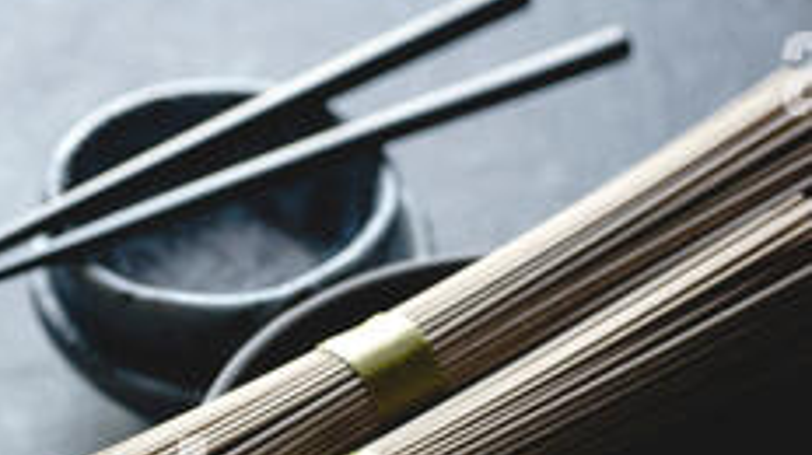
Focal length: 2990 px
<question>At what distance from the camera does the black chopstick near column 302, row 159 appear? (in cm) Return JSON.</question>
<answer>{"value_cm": 79.6}</answer>
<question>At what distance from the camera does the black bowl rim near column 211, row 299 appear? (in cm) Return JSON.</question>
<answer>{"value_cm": 78.9}</answer>
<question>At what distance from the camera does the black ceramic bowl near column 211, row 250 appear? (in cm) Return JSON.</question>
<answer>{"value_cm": 85.4}</answer>
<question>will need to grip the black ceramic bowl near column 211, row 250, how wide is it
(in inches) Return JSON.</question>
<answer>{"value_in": 4.1}</answer>
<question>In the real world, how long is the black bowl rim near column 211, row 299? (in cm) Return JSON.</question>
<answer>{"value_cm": 9.0}</answer>
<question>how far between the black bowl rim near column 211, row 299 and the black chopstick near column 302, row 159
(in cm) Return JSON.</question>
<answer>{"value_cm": 4.5}</answer>
